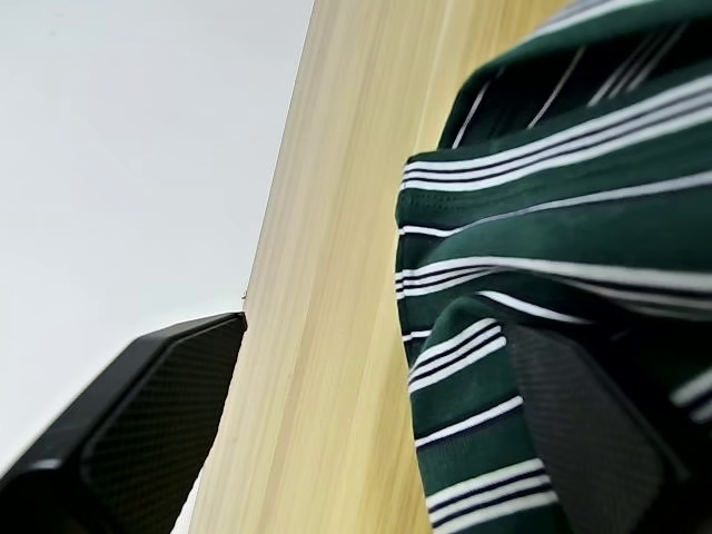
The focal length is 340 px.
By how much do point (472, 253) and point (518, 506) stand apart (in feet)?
0.229

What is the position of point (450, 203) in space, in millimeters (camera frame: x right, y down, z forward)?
(32, -31, 121)

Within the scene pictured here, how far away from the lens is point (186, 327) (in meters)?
0.075

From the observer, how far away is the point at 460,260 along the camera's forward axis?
10.4 cm

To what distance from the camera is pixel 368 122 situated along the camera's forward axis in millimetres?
242

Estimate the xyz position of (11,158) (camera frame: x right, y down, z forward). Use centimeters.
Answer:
(-54.8, -20.5, 51.6)

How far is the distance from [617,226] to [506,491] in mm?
75

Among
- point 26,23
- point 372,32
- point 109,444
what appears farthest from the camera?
point 26,23

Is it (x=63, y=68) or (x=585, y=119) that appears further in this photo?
(x=63, y=68)

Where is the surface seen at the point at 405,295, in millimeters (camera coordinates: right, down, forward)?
(17, 2, 134)

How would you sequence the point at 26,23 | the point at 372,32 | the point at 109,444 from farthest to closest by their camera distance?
the point at 26,23 → the point at 372,32 → the point at 109,444

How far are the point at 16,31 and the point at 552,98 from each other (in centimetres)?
77.9

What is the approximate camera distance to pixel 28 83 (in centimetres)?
51.1

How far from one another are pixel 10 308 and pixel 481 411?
753mm

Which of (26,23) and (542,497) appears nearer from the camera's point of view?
(542,497)

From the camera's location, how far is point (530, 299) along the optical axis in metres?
0.083

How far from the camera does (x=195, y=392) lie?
0.072 meters

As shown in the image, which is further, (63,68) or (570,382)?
(63,68)

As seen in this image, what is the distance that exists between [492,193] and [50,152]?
2.352 ft

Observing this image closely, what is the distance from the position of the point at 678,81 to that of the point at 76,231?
0.741 m

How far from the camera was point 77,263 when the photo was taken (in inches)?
22.56

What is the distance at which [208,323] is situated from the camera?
81 millimetres

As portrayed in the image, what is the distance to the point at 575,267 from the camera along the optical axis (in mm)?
69
